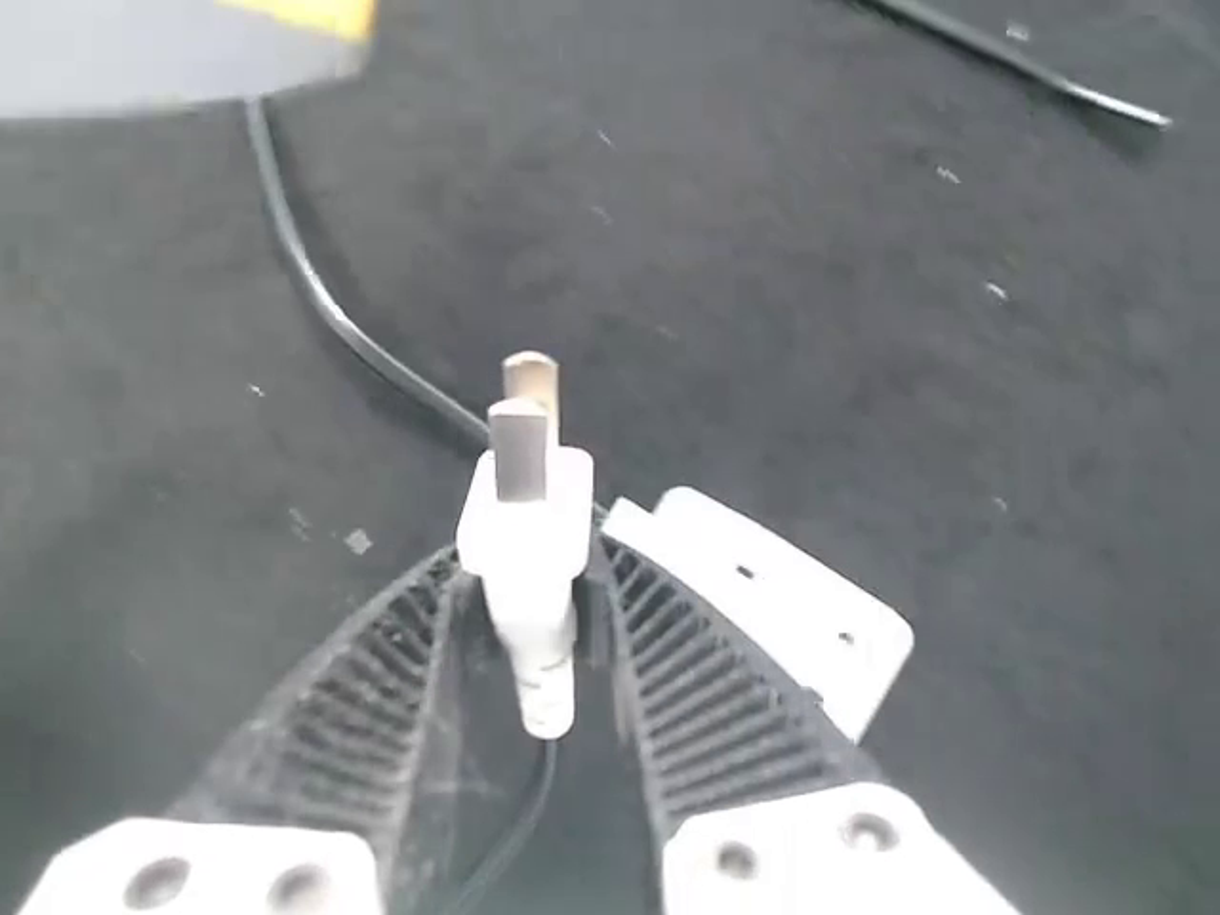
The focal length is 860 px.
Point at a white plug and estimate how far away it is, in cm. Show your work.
Location: (527, 515)
Edge pixels: (456, 538), (587, 550)
Span in pixels = √((587 − 456)² + (550 − 538)²) = 132 px
True span ≈ 1.8 cm
Distance = focal length × true span / span in pixels = 860 × 1.8 / 132 = 11.7 cm
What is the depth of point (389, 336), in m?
0.186
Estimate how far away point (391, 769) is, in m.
0.085
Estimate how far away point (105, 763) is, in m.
0.169
